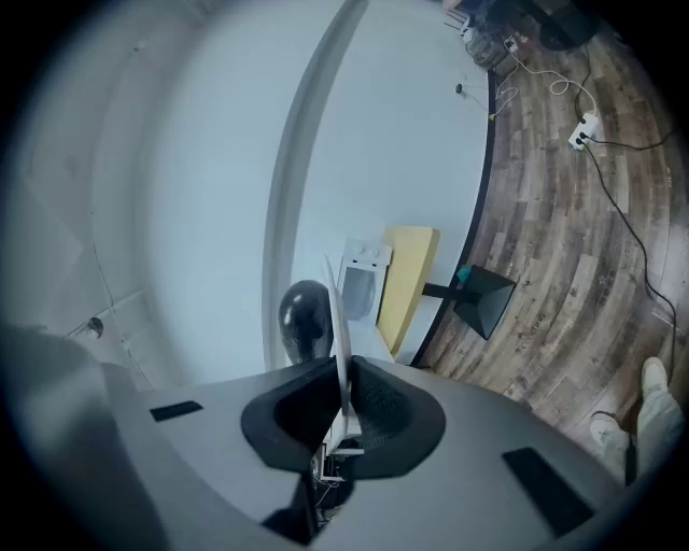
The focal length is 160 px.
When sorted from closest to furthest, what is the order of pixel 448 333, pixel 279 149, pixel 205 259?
1. pixel 279 149
2. pixel 205 259
3. pixel 448 333

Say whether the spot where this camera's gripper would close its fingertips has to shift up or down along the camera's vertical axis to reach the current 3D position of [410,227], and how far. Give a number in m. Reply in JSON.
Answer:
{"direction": "up", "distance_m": 0.259}

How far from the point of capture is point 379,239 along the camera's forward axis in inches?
43.26

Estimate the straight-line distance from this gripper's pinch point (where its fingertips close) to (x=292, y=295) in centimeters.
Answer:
5.1

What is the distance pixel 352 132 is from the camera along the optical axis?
86.5 cm

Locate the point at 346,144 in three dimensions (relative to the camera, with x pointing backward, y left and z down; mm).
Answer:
(-893, 9, -840)

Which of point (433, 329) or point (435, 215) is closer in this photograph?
point (435, 215)

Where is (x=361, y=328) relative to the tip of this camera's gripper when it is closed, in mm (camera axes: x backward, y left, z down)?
(-695, -76, 224)

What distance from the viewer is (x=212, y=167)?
2.525 ft

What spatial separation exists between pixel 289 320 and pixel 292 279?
113.4cm

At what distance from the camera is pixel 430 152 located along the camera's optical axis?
2.955 ft

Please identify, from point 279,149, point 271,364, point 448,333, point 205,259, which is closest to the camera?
point 279,149

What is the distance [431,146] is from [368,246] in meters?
0.89

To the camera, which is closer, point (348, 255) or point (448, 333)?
point (348, 255)

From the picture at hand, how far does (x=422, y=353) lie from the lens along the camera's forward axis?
1.48 meters

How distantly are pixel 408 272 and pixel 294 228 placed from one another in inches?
31.86

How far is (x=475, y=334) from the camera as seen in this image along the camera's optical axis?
0.94 meters

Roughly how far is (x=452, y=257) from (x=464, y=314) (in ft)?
1.47

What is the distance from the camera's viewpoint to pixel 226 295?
104.7 centimetres

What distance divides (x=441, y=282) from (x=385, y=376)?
1.36 m

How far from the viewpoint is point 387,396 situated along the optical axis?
6.9cm

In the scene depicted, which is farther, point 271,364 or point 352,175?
point 271,364

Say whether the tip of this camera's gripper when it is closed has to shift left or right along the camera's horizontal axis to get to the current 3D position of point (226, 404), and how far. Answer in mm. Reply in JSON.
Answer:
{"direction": "left", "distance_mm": 38}

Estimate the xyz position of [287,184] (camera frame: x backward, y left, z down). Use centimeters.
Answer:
(-96.8, 39.5, -59.7)

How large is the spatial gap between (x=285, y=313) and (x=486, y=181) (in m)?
1.61

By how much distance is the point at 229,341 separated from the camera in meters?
1.19

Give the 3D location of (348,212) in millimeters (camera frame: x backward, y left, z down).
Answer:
(-1038, -5, -409)
